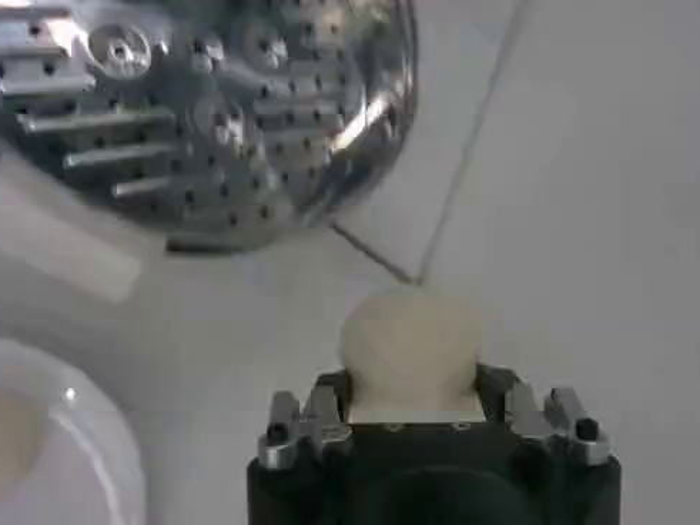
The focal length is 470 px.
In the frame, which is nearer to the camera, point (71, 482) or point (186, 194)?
point (186, 194)

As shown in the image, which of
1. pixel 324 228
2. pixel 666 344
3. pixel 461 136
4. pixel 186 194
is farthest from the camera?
pixel 666 344

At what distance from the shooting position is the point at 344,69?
14.81 inches

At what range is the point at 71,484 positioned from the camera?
0.41 m

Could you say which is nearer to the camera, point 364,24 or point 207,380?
point 364,24

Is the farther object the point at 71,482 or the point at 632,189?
the point at 632,189

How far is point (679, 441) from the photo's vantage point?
0.76m

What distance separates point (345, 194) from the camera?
33.7 cm

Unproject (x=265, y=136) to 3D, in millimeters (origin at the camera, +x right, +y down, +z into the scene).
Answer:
(-64, -97, 373)

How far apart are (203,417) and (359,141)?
299 mm

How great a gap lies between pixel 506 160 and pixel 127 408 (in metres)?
0.52

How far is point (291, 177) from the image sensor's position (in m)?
0.38

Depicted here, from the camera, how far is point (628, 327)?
713 mm

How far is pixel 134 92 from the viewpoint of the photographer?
0.34 meters

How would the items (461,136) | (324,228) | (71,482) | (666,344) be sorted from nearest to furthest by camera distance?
(71,482) → (324,228) → (461,136) → (666,344)

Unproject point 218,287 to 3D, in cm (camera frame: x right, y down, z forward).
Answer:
(-12.7, 2.5, 47.6)

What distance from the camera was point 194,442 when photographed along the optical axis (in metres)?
0.46

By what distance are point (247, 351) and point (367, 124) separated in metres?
0.26

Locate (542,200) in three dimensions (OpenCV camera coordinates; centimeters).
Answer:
(27.1, -8.7, 64.2)

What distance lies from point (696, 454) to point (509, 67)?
750mm

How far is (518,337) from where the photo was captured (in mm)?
598

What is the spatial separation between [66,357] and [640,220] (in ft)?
2.63

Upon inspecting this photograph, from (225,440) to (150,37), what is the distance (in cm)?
35.2
